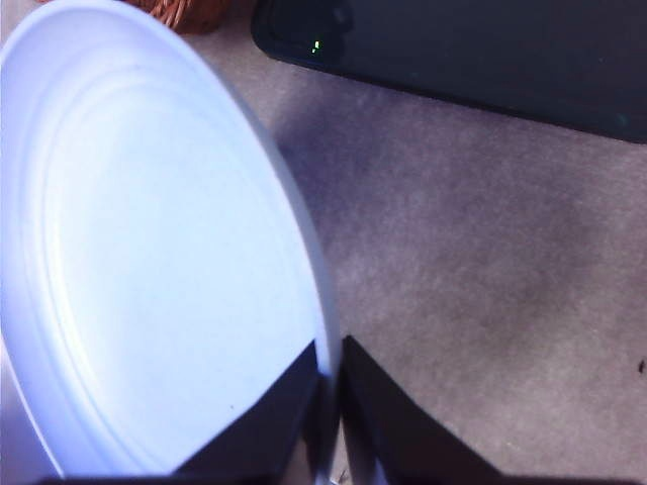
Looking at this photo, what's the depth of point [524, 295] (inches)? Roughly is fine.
9 in.
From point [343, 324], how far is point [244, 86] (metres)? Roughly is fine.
0.18 m.
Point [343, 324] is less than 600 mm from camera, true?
Yep.
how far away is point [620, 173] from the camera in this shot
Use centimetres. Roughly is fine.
22 cm.
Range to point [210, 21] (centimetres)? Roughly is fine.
32 cm.
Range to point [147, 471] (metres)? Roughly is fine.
0.19 m.
